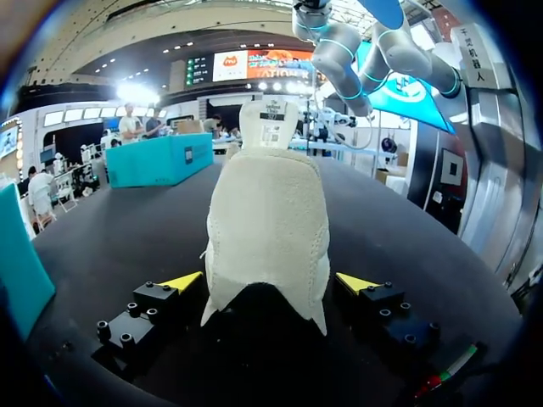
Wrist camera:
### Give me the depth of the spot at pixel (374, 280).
0.16m

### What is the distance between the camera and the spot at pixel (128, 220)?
0.25m

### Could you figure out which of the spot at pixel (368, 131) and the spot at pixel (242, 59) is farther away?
the spot at pixel (242, 59)

